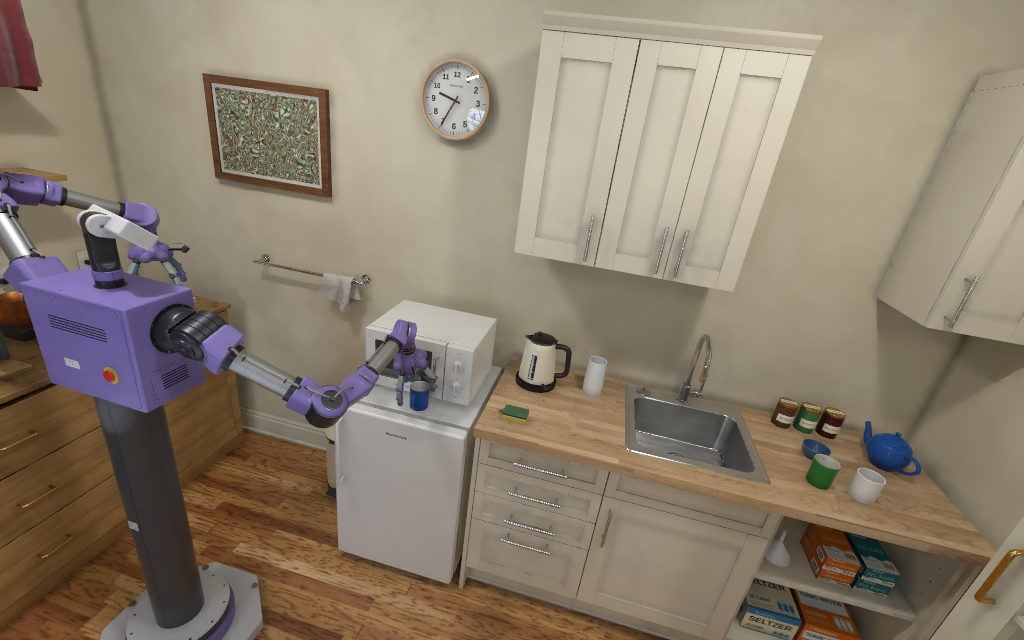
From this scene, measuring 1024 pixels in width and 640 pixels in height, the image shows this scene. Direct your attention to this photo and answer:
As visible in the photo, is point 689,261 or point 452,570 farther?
point 452,570

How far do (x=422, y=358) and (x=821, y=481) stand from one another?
1.469 meters

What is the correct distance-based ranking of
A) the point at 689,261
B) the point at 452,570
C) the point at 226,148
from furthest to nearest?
the point at 226,148, the point at 452,570, the point at 689,261

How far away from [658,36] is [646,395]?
1.365 m

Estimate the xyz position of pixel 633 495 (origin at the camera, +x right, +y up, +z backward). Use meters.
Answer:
(0.443, -0.640, -1.651)

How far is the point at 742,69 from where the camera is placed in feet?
4.413

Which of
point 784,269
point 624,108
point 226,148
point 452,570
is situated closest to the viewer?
point 624,108

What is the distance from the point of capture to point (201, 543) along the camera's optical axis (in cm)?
208.9

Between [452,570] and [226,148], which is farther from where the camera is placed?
[226,148]

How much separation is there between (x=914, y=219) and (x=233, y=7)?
2.846m

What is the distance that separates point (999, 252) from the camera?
4.491ft

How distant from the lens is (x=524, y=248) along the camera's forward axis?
169.1 cm

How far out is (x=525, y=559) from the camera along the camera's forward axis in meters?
1.899

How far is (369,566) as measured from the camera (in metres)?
2.088

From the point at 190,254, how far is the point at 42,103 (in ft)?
2.727

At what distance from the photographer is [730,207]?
1492mm

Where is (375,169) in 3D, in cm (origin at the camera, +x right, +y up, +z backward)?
(-62.0, 68.4, -205.8)

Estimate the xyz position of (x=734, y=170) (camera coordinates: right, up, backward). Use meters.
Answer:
(0.713, 0.479, -1.451)

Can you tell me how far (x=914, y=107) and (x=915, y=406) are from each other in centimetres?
118.3

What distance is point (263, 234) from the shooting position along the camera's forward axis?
2.317 meters

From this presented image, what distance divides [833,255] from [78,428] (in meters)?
3.025

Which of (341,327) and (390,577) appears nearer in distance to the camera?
(390,577)

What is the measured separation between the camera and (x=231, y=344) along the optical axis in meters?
1.199
